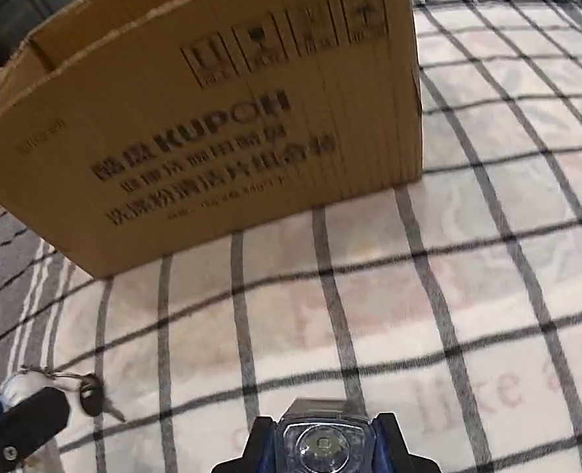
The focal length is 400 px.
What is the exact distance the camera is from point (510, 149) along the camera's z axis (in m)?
0.235

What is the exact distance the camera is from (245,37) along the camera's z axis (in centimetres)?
14.6

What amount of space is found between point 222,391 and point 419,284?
0.383ft

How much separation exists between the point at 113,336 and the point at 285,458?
0.582 feet

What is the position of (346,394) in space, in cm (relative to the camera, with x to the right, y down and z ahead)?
(2.6, 7.4, 17.9)

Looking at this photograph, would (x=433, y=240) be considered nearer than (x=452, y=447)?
No

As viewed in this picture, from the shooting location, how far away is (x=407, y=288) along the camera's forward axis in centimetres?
20.0

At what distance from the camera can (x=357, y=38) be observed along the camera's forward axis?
0.152 metres

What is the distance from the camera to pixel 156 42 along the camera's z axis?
140 mm

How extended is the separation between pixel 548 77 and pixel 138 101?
11.96 inches

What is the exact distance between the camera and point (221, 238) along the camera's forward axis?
255 millimetres

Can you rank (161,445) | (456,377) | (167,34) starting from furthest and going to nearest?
1. (161,445)
2. (456,377)
3. (167,34)

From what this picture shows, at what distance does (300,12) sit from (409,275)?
0.455ft

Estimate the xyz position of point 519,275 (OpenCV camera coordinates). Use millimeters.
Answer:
(119, 16, 187)

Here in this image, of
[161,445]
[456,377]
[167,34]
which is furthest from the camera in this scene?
[161,445]

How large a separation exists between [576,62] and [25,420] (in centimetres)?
45.1

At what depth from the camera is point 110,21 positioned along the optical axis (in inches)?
9.65

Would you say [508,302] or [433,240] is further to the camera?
[433,240]

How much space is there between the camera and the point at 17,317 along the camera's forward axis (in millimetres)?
284

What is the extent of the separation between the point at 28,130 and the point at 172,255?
131 millimetres

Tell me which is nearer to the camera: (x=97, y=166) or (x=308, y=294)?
(x=97, y=166)

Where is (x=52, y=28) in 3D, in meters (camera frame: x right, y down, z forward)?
(-0.175, -0.164, 0.234)

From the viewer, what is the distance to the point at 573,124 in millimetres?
236
